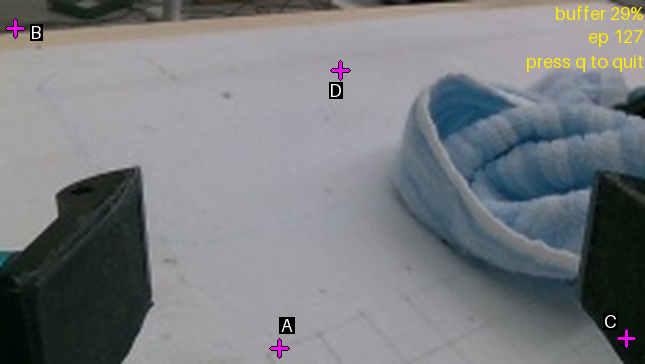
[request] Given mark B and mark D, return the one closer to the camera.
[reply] mark D
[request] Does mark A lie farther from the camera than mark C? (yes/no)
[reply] yes
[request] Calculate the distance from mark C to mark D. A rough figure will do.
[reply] 13 inches
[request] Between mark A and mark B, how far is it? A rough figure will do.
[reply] 78 inches
